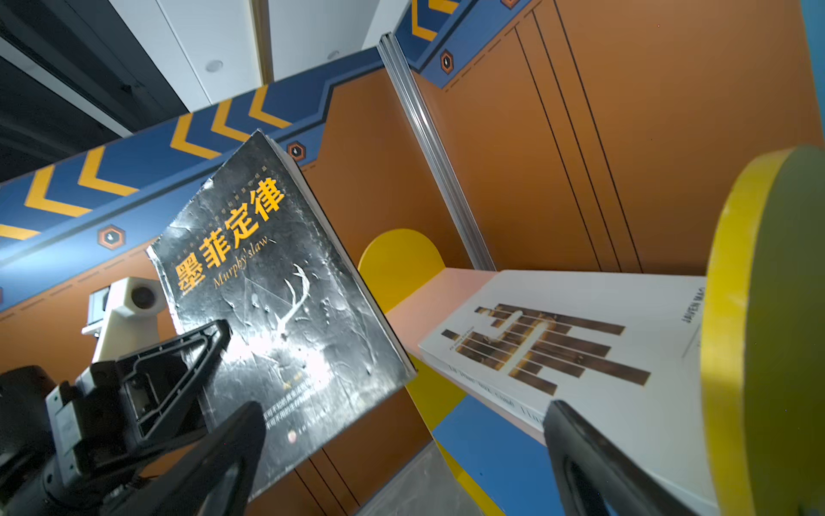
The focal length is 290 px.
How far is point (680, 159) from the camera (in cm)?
39.2
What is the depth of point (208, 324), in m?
0.220
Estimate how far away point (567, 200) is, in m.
0.564
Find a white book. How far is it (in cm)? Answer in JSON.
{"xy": [591, 339], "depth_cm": 23.9}
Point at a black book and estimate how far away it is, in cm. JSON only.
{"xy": [253, 264], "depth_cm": 22.2}
